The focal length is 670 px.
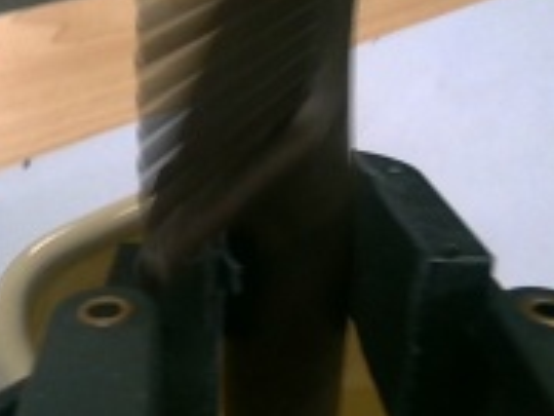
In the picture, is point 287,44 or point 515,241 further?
point 515,241

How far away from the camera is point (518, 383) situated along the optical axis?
69 mm

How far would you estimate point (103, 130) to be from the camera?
28.8 cm

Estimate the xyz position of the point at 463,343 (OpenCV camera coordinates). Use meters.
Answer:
(0.022, 0.016, 0.081)

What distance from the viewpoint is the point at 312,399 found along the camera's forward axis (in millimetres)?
101

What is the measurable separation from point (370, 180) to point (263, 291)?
0.071ft

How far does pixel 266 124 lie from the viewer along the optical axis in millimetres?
86

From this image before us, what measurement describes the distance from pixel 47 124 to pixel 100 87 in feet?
0.113

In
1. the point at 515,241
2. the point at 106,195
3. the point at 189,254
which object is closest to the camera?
the point at 189,254

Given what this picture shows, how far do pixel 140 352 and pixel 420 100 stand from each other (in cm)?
29.6

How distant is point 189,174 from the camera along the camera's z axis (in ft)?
0.270

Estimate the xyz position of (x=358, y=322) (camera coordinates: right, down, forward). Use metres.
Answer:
(0.012, 0.016, 0.099)

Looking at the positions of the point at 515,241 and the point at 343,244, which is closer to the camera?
the point at 343,244

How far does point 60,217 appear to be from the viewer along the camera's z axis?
23.5 centimetres

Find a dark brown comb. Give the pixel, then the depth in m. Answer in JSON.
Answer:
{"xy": [256, 63], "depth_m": 0.083}

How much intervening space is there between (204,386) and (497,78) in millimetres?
330

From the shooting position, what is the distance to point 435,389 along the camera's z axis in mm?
83

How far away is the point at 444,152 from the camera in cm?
32.2
